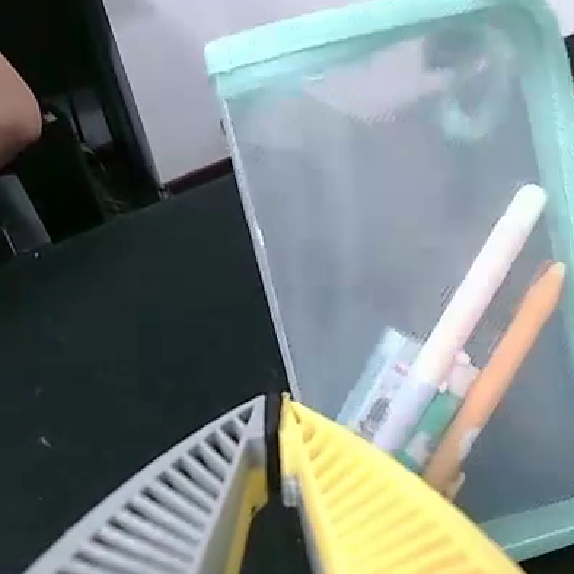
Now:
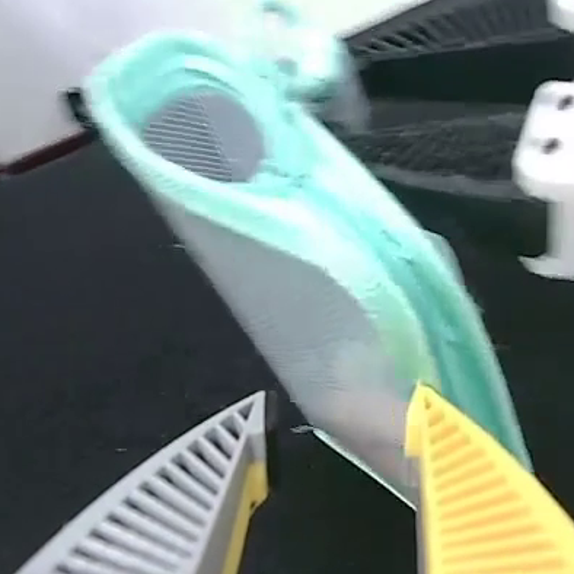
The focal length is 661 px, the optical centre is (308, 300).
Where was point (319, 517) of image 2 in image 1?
out of view
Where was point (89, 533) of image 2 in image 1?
on the gripper
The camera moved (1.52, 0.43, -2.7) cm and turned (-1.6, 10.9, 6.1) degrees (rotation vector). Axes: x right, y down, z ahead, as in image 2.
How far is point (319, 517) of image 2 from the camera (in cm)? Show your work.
In image 1: out of view, so can't triangulate
Depth by eye ≈ 29.8 cm
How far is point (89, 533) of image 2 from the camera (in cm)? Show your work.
In image 1: it moves with the camera, so can't triangulate
Depth by eye ≈ 8.9 cm
